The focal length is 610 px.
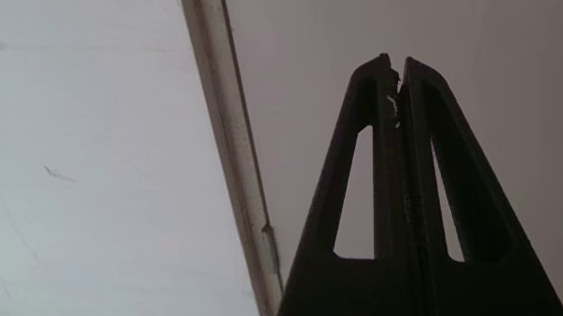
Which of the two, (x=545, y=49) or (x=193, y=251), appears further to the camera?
(x=193, y=251)

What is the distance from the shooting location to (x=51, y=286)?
102.9 centimetres

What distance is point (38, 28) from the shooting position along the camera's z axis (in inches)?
25.36

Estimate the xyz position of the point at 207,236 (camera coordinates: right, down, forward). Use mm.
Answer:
(-100, 105, 862)

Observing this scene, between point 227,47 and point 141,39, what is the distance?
9.0 cm

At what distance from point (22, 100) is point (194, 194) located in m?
0.231

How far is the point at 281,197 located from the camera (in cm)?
82.8

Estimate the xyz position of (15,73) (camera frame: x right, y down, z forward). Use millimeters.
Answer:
(-293, -96, 695)

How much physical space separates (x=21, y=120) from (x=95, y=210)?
0.545ft

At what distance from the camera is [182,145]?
73.8cm

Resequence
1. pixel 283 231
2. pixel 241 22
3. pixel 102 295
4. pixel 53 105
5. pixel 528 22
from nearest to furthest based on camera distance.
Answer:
pixel 528 22 < pixel 241 22 < pixel 53 105 < pixel 283 231 < pixel 102 295

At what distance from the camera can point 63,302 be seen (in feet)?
3.490

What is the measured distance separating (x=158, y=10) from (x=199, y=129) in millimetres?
159

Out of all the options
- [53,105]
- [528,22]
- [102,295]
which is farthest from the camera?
[102,295]

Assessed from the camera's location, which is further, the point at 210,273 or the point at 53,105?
the point at 210,273

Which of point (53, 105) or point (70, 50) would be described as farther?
point (53, 105)

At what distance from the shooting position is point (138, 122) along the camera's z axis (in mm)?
720

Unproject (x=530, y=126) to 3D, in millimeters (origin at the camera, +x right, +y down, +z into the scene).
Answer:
(284, -36, 665)

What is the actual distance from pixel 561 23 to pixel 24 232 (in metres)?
0.776

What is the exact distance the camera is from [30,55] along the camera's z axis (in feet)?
2.206

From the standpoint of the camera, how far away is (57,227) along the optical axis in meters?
0.906

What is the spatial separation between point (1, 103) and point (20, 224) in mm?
242

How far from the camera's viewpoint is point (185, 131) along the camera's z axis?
0.720 m
